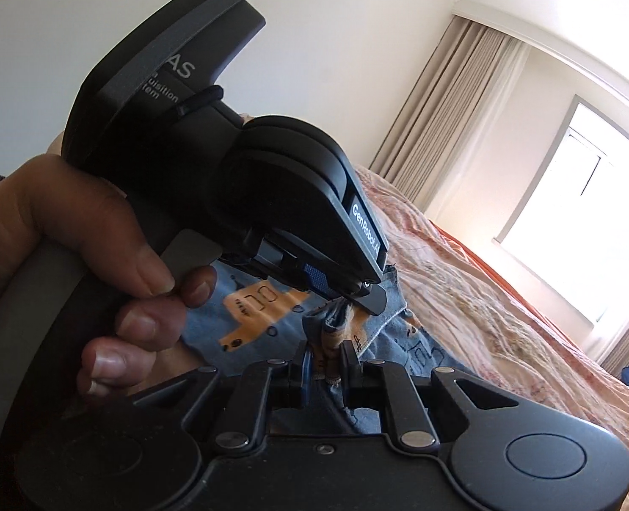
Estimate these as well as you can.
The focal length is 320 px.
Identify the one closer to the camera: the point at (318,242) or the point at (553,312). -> The point at (318,242)
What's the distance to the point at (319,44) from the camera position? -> 1.59 m
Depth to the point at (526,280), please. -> 2.27 m
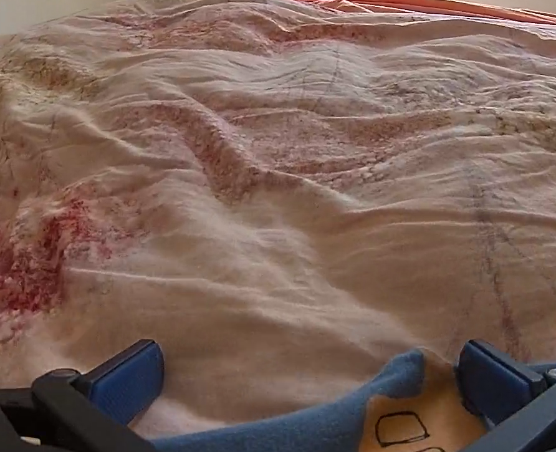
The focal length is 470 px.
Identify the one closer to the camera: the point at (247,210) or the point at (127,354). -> The point at (127,354)
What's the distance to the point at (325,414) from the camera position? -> 0.11 m
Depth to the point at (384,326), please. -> 0.15 m
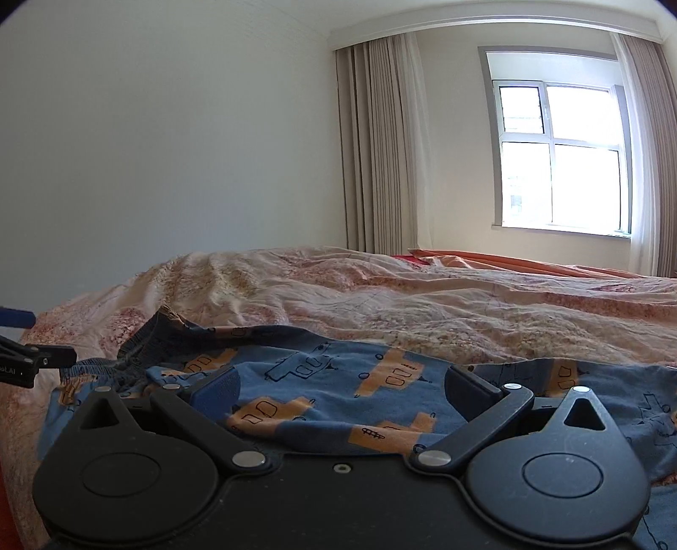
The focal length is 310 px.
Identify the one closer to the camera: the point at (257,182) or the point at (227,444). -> The point at (227,444)
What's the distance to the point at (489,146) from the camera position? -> 2.21 m
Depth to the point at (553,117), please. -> 2.32 m
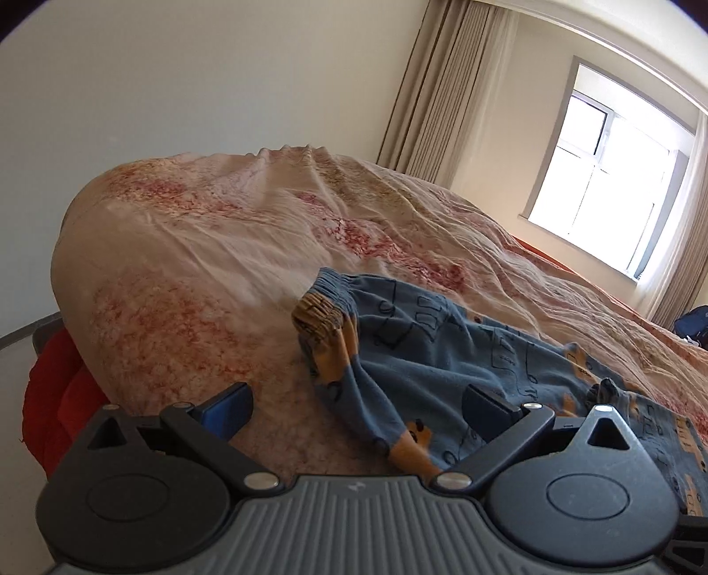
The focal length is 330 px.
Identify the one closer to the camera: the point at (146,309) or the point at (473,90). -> The point at (146,309)
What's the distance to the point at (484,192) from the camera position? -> 2.50 m
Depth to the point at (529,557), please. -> 0.04 m
